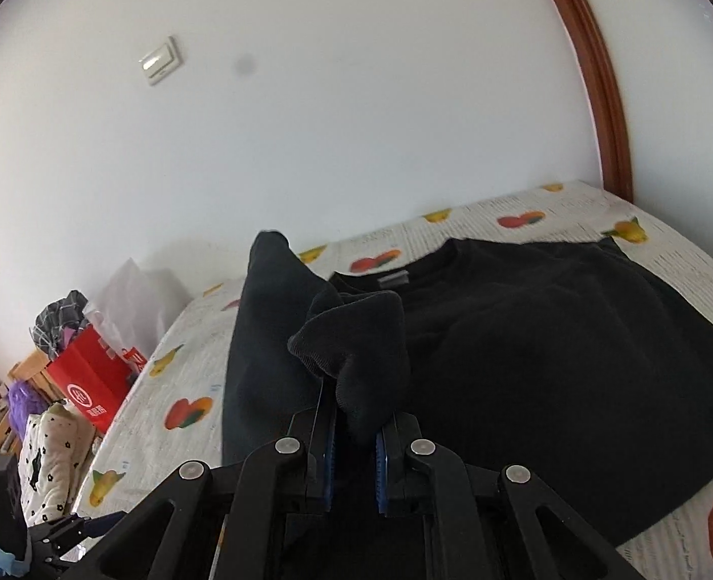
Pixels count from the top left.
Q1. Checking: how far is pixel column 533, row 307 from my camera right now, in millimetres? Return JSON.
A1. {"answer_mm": 252}

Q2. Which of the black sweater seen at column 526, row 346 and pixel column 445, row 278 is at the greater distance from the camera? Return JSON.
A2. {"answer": "pixel column 445, row 278"}

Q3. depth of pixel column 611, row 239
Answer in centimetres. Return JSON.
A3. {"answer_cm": 29.7}

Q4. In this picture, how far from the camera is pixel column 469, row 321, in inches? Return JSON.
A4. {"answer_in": 10.4}

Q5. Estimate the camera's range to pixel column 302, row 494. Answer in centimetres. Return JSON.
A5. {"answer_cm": 6.3}

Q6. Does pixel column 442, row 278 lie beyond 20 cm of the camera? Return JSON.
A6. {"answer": true}

